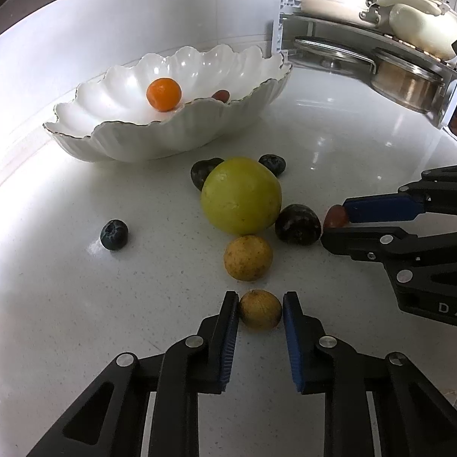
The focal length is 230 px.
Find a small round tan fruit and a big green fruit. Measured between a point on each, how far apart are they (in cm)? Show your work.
Small round tan fruit: pixel (249, 256), depth ~ 12.3 cm
Big green fruit: pixel (240, 199), depth ~ 12.3 cm
Gap in the image plane ~ 3.0 cm
Depth gap = 12.3 - 12.3 = 0.0 cm
Distance = sqrt(gap in the image plane**2 + depth gap**2) = sqrt(3.0**2 + 0.0**2) = 3.0 cm
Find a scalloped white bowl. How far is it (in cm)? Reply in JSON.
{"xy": [110, 136], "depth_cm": 12.3}
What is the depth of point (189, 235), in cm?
15.4
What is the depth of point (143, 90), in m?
0.263
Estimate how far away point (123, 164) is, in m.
0.197
